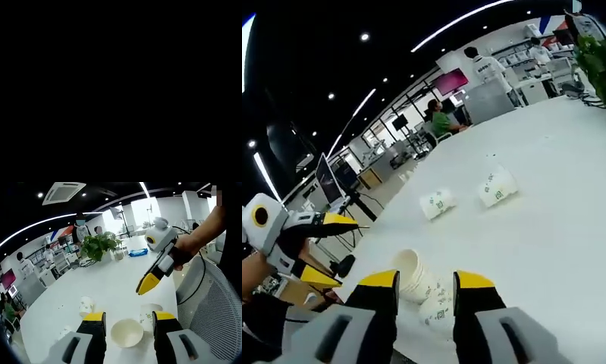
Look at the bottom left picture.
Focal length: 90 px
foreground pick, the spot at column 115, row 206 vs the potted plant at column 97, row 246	the potted plant at column 97, row 246
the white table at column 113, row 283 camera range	522 millimetres
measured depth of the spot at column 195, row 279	227 millimetres
